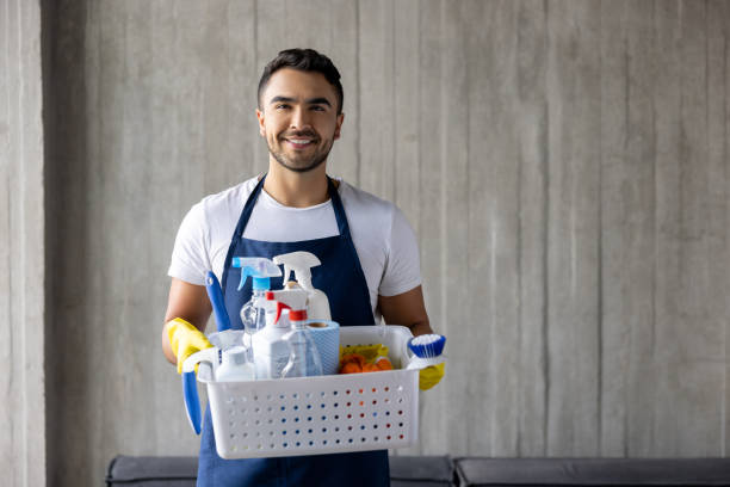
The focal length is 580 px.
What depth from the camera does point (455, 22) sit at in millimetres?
2305

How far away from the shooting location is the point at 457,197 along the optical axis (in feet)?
7.67

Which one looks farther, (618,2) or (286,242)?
(618,2)

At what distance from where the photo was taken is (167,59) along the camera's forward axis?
232 centimetres

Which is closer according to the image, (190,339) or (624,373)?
(190,339)

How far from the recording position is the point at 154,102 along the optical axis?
232 cm

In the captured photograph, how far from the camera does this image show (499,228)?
2.34 m

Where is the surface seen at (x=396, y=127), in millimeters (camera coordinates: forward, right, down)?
(2328, 127, -467)

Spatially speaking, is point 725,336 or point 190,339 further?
point 725,336

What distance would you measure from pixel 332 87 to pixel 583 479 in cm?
169

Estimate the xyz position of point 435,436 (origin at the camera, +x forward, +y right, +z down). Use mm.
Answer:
(2359, 289, 784)

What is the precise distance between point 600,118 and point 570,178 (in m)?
0.26

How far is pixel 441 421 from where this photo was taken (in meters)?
2.36

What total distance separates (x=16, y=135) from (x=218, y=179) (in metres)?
0.78

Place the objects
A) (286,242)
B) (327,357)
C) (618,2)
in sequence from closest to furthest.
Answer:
(327,357)
(286,242)
(618,2)

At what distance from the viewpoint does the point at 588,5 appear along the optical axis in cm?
231

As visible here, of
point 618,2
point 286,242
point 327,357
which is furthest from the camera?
point 618,2

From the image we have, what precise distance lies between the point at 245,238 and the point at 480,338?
130 centimetres

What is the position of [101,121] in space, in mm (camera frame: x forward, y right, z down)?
(2324, -1054, -490)

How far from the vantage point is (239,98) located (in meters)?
2.32

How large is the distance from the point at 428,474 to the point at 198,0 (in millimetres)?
2037

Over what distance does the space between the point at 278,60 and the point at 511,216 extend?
1.31 meters

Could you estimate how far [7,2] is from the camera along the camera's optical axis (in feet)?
7.32
